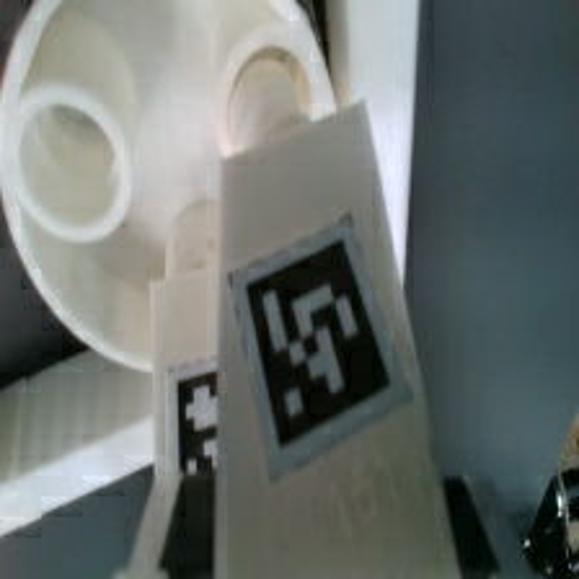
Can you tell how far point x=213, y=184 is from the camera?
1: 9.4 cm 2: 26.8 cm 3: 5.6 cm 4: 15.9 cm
4
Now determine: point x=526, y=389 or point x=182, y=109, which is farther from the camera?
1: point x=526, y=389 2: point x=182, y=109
1
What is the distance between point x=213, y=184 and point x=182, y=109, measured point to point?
2.2 cm
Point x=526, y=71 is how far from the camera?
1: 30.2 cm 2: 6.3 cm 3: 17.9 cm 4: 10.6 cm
3
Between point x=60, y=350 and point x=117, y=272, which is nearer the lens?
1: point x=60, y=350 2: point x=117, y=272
2
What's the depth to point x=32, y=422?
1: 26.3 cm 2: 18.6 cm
2
